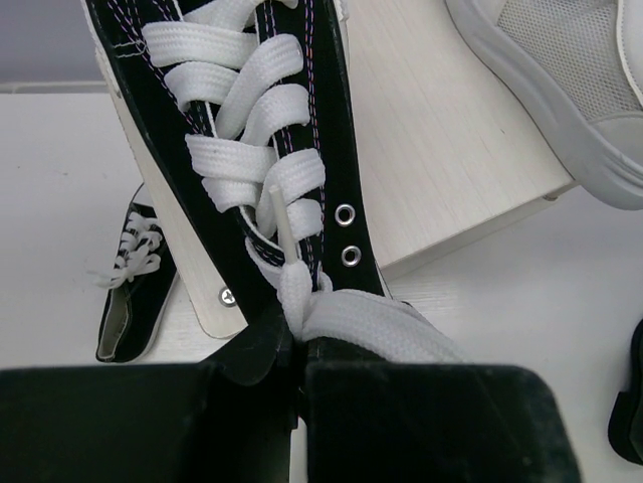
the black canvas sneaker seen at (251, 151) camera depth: 0.127 metres
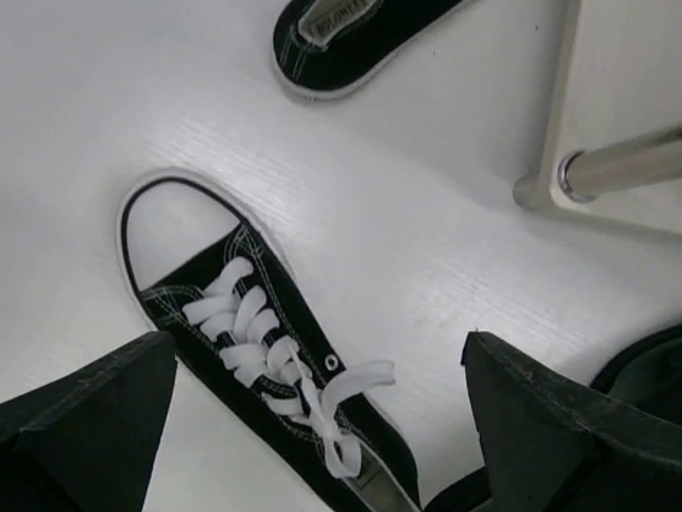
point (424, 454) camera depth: 0.375 metres
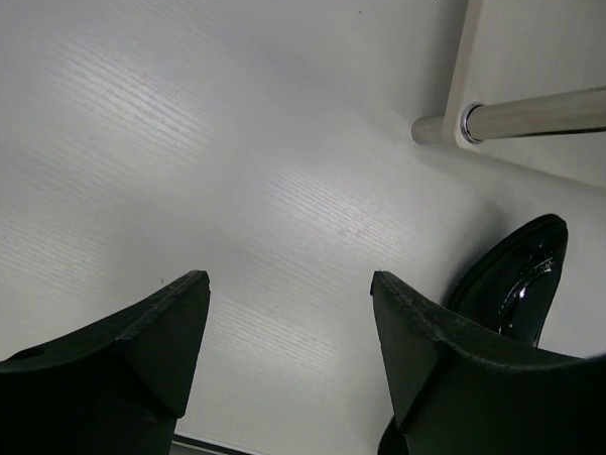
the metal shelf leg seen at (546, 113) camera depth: 0.239 metres
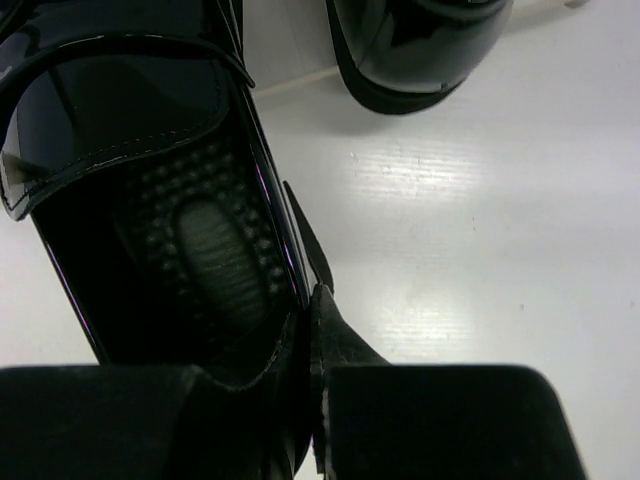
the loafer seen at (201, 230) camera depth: 0.159 metres
